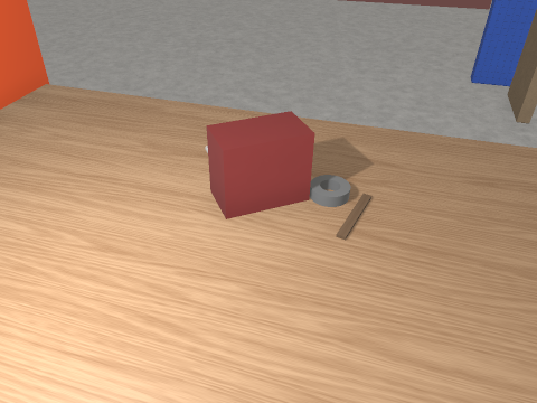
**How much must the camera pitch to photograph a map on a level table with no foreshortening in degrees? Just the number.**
54

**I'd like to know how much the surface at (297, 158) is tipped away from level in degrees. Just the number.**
90

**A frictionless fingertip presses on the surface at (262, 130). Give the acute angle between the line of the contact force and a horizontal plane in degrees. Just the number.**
90

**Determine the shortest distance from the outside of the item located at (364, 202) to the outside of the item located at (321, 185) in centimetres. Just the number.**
1.6

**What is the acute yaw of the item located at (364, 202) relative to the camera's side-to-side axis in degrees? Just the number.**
62

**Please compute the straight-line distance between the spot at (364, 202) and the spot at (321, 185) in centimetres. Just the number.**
7.1

